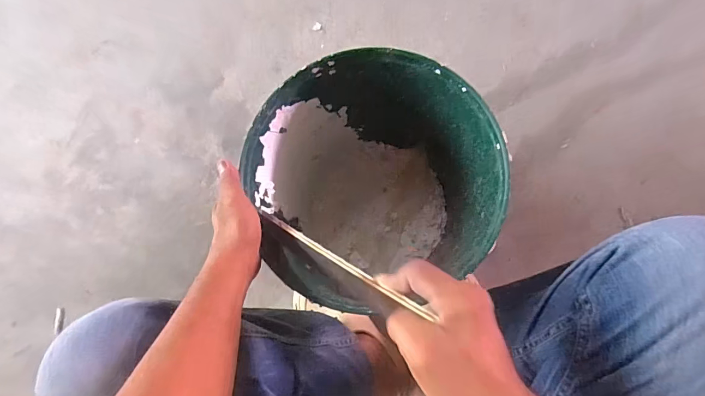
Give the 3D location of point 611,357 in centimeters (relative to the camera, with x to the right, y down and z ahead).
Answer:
(22.2, 13.6, 33.0)

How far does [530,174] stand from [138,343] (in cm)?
68.2

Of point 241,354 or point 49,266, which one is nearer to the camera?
point 241,354

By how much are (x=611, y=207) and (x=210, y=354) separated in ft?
2.378

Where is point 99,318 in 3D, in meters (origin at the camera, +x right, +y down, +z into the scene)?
(-0.228, 0.108, 0.347)

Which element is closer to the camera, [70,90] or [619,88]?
[619,88]

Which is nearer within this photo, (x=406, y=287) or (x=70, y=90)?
(x=406, y=287)

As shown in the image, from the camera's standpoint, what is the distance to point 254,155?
0.469m

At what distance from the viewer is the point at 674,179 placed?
2.224 feet

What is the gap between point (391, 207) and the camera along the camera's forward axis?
0.728m

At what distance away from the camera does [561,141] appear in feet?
2.419

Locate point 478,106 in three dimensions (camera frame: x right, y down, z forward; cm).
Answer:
(14.4, -10.5, 43.9)

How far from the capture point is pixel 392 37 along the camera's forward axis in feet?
2.552

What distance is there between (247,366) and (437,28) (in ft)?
2.278

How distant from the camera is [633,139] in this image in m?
0.724

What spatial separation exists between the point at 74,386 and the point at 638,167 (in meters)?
0.890

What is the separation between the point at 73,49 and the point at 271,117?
0.641 meters

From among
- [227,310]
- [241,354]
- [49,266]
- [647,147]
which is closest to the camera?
[227,310]

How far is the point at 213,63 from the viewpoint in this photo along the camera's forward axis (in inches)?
31.77

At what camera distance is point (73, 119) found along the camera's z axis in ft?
2.718

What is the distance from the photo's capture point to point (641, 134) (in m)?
0.717

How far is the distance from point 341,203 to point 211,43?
1.446 ft

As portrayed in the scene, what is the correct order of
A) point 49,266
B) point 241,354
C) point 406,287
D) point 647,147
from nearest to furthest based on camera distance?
point 406,287 < point 241,354 < point 647,147 < point 49,266
